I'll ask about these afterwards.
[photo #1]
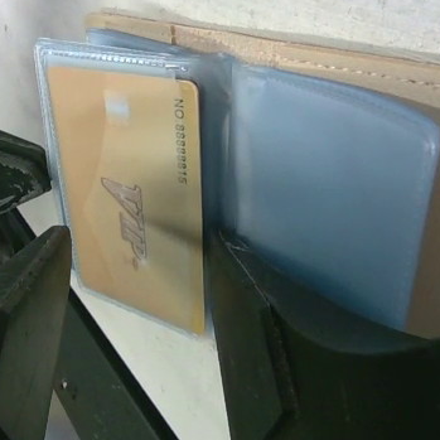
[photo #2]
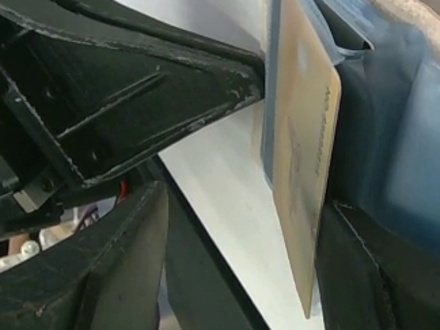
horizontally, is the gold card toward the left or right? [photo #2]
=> right
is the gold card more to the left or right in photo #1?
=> left
